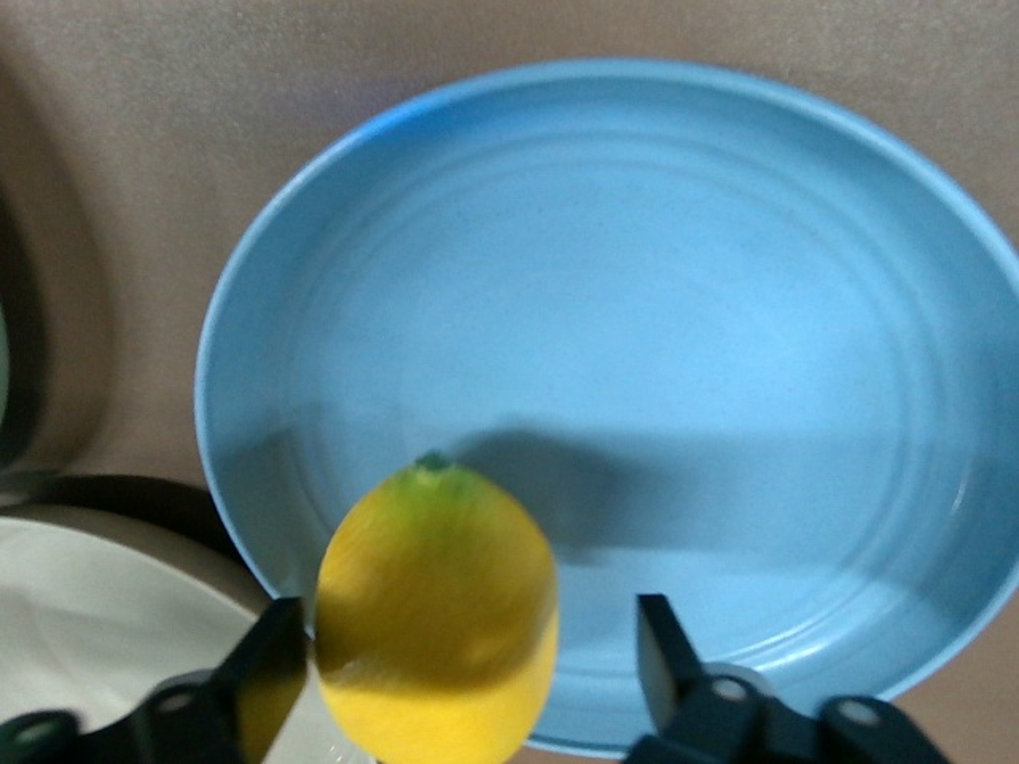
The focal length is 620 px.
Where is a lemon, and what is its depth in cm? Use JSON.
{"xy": [437, 605], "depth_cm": 13.6}
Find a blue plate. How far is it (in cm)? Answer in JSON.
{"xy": [671, 295], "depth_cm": 14.6}
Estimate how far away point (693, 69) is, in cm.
11.0
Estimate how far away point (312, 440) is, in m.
0.179
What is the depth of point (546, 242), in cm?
14.4
